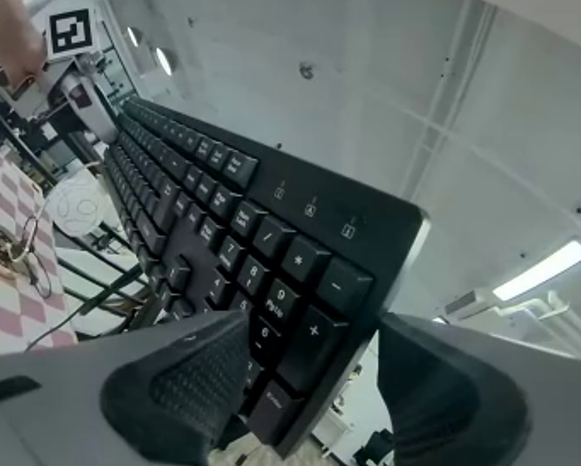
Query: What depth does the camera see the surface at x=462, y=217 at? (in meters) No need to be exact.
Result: Around 2.81 meters
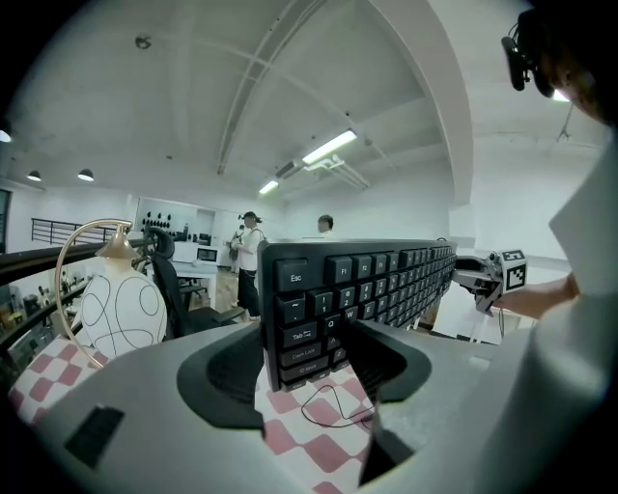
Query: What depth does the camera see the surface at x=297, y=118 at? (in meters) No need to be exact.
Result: Around 2.23 meters
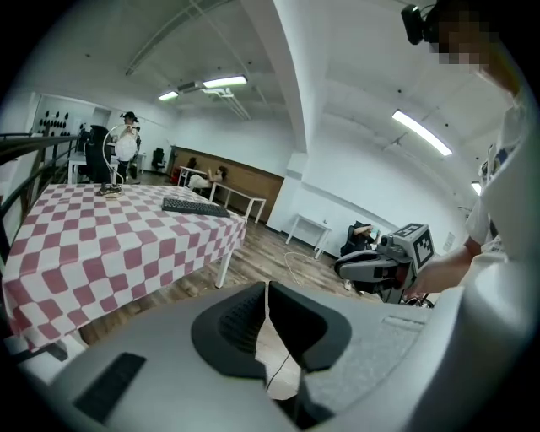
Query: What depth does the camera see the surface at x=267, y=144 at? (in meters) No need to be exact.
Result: Around 3.40 meters
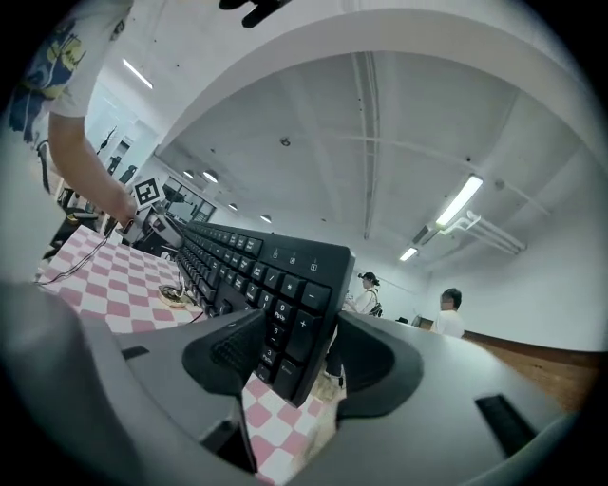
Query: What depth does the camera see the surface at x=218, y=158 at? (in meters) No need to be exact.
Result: Around 4.66 meters
